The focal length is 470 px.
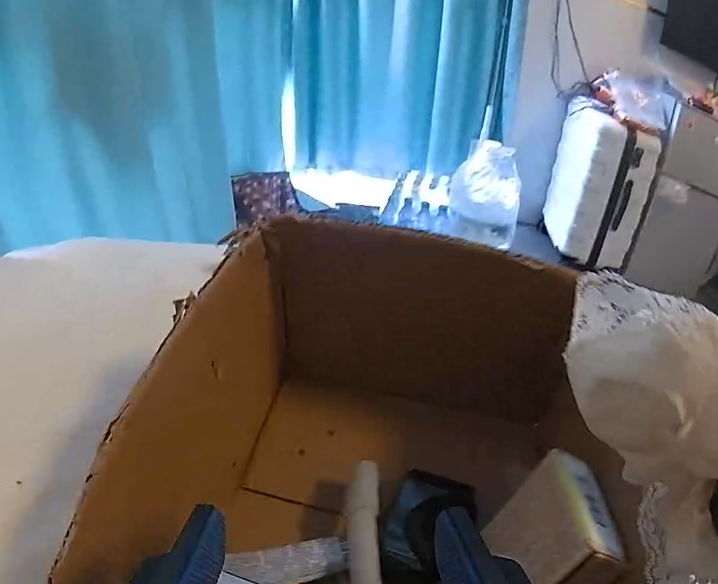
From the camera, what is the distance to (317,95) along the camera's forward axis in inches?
73.38

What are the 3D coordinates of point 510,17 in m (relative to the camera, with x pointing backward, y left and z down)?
(-1.531, -0.592, -1.118)

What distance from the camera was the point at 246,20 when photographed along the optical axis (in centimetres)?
136.8

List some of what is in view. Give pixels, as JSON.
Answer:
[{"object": "small tan carton", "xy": [557, 531]}]

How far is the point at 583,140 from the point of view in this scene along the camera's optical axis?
1.498 meters

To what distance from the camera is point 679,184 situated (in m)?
1.384

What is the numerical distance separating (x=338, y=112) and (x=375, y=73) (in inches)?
9.32

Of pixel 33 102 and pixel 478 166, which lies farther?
pixel 478 166

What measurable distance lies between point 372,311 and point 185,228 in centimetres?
85.2

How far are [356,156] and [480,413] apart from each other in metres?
1.856

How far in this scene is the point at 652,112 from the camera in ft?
4.392

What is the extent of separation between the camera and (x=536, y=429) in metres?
0.328

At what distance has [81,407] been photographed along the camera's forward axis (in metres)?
0.329

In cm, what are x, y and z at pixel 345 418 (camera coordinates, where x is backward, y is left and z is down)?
(-33.2, 1.0, 9.3)

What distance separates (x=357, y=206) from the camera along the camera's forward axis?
1.793 m

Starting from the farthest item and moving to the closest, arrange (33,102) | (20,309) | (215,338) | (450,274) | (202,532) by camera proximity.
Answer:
(33,102) → (20,309) → (450,274) → (215,338) → (202,532)

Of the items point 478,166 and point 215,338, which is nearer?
point 215,338

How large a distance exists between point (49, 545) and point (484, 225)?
147.4cm
